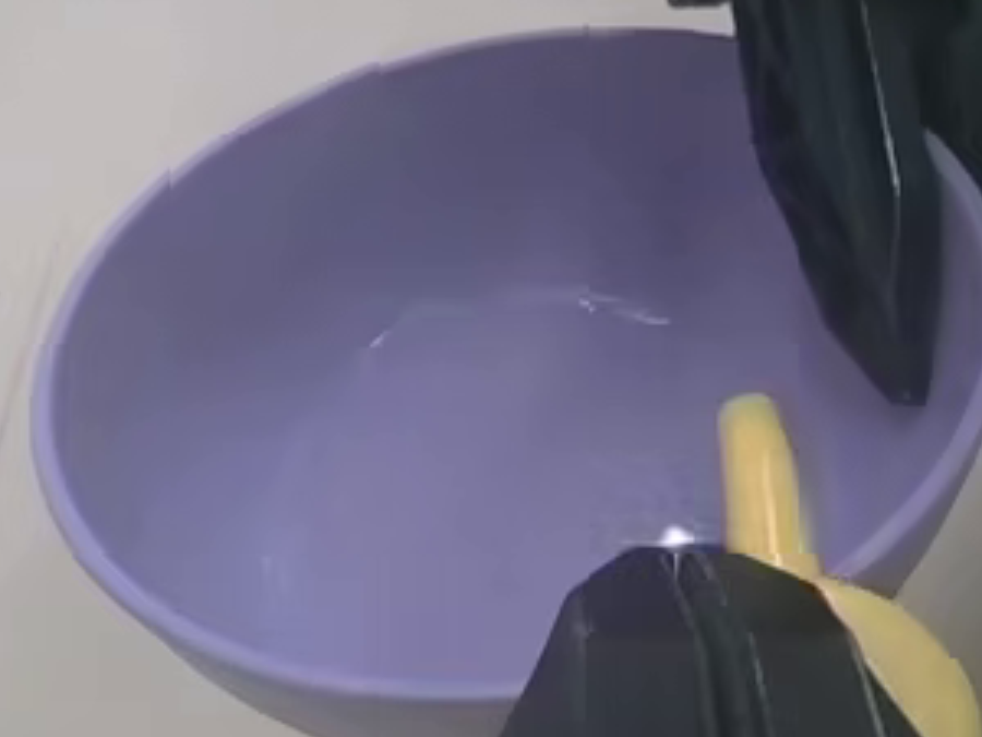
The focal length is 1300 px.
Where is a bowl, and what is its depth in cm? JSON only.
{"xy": [492, 322], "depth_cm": 24.0}
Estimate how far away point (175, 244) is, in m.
0.210
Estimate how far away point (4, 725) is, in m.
0.329
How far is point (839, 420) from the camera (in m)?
0.203
